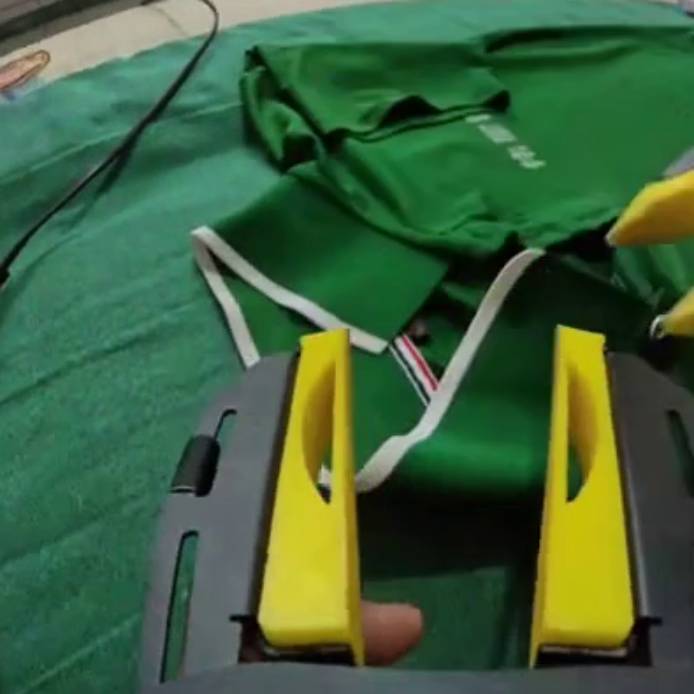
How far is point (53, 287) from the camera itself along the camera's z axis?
321 millimetres

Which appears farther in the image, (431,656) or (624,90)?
(624,90)

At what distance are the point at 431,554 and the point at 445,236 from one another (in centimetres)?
17.9

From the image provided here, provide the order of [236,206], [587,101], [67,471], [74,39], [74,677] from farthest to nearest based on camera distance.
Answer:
[74,39] > [587,101] > [236,206] > [67,471] > [74,677]

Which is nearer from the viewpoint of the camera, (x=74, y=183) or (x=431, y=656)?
(x=431, y=656)

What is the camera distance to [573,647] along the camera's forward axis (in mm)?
58

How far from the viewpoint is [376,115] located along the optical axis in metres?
0.403

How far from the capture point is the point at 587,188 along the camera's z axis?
1.183ft

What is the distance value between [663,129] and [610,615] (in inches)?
21.68

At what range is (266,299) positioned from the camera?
29.7 centimetres

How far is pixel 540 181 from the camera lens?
35.8 centimetres

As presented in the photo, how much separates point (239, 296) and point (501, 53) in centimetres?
42.4

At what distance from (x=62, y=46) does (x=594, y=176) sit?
2.308ft

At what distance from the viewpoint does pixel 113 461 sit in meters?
0.250

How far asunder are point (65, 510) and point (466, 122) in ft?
1.387

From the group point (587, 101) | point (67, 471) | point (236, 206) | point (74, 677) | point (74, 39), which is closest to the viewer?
point (74, 677)

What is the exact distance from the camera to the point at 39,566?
219 mm

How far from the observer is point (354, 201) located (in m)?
0.320

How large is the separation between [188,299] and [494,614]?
0.806 ft

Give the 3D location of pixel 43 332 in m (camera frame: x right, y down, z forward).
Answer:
(-0.202, -0.009, 0.300)

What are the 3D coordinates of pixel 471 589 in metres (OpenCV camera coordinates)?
(0.053, 0.112, 0.206)

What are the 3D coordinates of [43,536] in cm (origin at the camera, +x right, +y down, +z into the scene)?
(-16.4, 9.6, 22.8)

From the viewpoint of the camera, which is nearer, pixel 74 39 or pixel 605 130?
pixel 605 130
